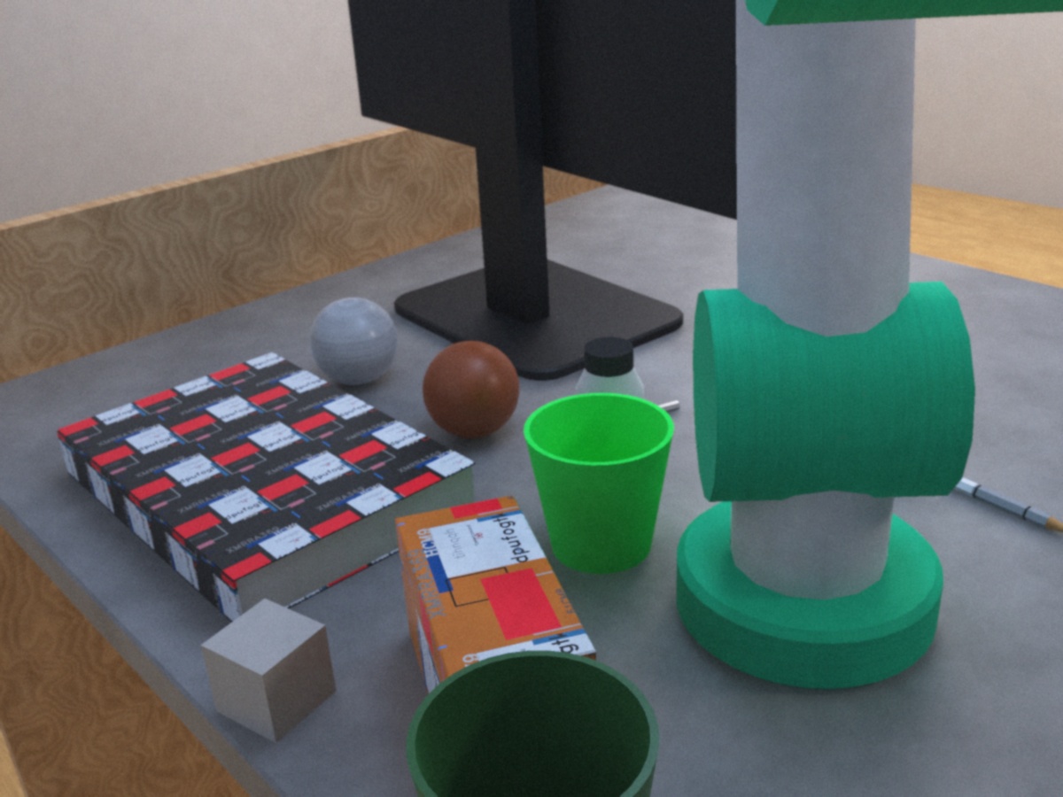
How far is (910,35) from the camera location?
46.9 cm

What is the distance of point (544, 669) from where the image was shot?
40.2cm

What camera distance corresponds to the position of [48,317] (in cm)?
92.6

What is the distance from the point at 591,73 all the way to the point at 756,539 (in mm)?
401

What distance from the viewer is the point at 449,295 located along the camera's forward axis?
975 mm

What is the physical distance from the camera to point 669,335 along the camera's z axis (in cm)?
89.8

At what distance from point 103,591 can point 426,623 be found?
242mm

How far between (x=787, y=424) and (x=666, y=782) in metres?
0.164

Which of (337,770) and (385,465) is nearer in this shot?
(337,770)

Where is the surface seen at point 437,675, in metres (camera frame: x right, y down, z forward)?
(-0.041, 0.120, 0.475)

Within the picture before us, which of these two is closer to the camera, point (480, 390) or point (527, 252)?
point (480, 390)

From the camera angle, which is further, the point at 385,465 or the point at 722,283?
the point at 722,283

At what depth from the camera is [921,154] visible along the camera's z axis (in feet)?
13.069

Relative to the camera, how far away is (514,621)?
18.31 inches

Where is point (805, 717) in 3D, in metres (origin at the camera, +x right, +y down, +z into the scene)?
(0.127, 0.148, 0.506)

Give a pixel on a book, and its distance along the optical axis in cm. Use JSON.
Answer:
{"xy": [262, 480], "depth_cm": 65.6}

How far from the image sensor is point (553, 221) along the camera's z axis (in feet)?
3.866

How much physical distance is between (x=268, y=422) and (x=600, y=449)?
22.7 cm
